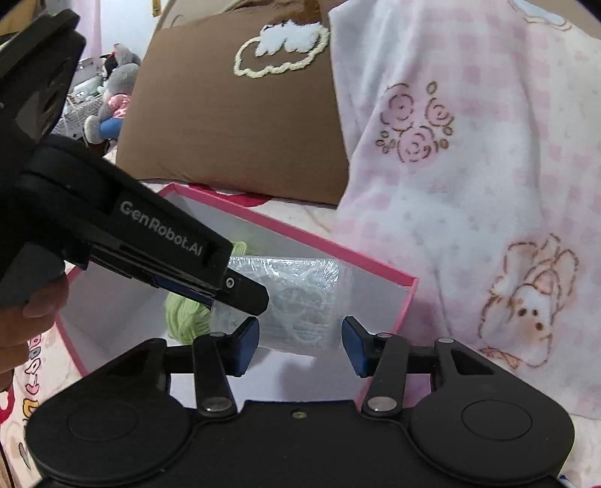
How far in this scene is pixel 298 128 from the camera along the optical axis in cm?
31.3

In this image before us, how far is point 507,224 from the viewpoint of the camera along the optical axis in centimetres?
17.4

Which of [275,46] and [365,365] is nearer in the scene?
[365,365]

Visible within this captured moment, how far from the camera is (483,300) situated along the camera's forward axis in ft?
0.624

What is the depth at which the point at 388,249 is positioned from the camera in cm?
22.2

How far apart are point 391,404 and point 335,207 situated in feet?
1.130

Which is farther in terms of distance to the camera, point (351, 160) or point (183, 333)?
point (351, 160)

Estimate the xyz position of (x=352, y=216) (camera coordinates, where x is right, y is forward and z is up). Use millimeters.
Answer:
(50, 258, 41)

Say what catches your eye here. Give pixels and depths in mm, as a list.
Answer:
- case (301, 300): 143 mm

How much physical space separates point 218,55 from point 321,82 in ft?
0.669

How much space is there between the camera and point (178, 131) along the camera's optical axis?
0.413m

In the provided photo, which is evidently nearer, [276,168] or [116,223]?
[116,223]

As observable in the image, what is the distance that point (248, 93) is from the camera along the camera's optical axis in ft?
1.073

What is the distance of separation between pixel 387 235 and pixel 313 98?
18.4 centimetres

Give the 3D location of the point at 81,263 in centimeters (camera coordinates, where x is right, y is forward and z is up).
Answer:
(-9.1, 9.2, -0.1)

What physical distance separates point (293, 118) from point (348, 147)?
0.276ft

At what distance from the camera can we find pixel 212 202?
0.895ft

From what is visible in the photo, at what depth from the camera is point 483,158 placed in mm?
175
